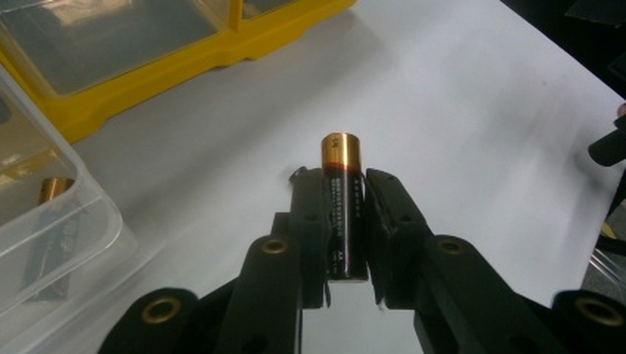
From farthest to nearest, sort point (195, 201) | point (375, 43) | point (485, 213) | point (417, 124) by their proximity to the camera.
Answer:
point (375, 43), point (417, 124), point (485, 213), point (195, 201)

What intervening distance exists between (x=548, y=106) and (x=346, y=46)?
0.218 meters

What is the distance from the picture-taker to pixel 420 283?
0.238 ft

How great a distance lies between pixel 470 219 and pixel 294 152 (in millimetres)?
137

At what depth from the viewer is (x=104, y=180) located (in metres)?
0.174

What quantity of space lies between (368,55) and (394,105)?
55 mm

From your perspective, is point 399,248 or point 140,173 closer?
point 399,248

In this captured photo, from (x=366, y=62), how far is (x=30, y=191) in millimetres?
246

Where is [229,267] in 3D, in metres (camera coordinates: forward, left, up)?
(0.174, 0.046, -0.049)

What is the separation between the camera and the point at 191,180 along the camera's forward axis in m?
0.189

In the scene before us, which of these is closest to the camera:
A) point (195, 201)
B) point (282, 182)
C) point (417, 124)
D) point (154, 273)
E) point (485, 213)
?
point (154, 273)

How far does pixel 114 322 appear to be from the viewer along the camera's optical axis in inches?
5.88

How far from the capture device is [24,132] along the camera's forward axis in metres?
0.135

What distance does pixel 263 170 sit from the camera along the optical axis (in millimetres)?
205

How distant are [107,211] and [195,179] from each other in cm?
11.3

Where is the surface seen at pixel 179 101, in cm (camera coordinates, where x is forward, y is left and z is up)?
(20.8, 8.7, 5.0)

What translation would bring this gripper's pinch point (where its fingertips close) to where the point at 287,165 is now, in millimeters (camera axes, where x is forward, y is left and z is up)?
(98, 27, 15)

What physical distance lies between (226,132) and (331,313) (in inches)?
5.07

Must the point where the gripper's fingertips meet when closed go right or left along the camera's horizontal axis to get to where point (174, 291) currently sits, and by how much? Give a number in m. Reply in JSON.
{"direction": "left", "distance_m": 0.036}

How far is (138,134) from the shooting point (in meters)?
0.191

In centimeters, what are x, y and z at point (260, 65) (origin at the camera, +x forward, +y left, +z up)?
(24.1, 3.9, 8.4)

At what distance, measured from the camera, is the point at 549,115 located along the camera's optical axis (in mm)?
315

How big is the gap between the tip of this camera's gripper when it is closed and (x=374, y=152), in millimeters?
130

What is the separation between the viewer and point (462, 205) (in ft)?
0.780

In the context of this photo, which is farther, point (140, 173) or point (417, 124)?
point (417, 124)

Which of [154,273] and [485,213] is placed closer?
[154,273]

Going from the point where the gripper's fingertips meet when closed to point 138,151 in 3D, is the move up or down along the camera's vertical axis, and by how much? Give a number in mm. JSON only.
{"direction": "up", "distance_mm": 23}
